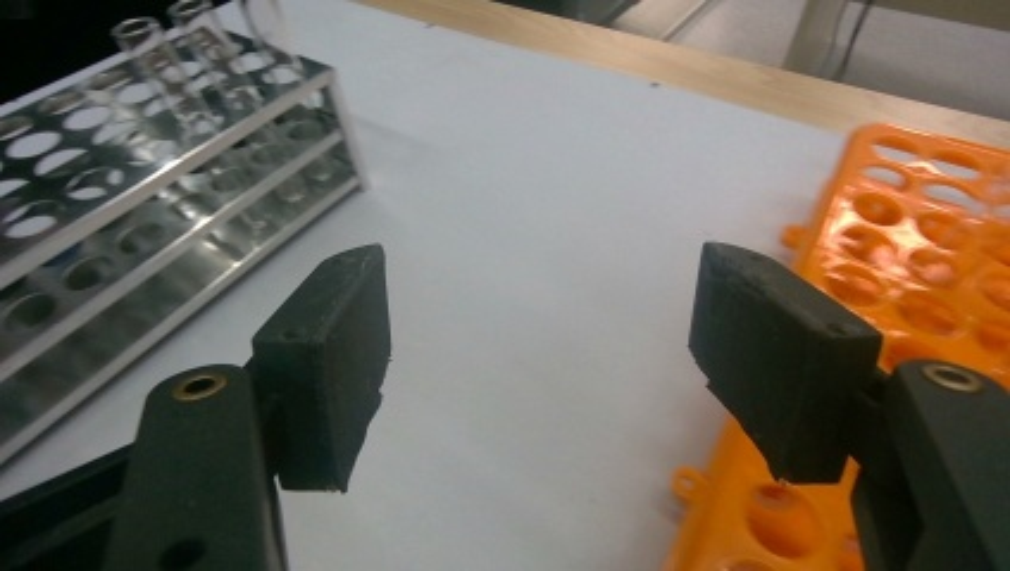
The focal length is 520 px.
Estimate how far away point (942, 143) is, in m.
0.22
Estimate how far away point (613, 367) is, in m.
0.22
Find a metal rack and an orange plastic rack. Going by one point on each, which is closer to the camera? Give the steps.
Metal rack: pixel (148, 227), depth ≈ 22.2 cm
Orange plastic rack: pixel (903, 243), depth ≈ 18.8 cm
Depths: 18.8 < 22.2
Closer to the camera: orange plastic rack
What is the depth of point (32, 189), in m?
0.20
